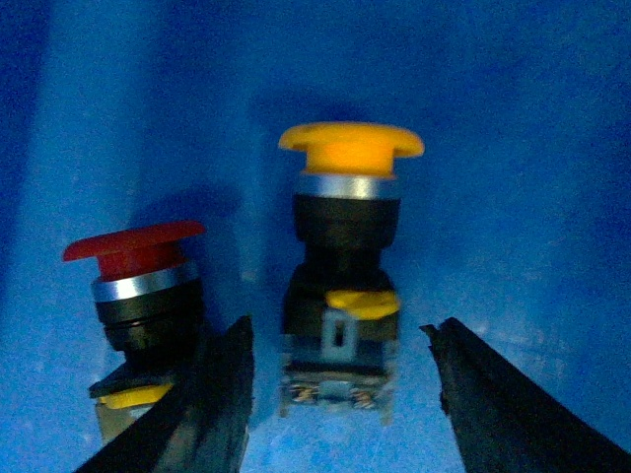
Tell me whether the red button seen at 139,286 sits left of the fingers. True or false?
True
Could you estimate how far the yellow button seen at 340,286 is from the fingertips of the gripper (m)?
Around 0.012 m, I'd say.
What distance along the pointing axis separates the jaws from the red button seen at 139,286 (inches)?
About 0.5 in along the axis.
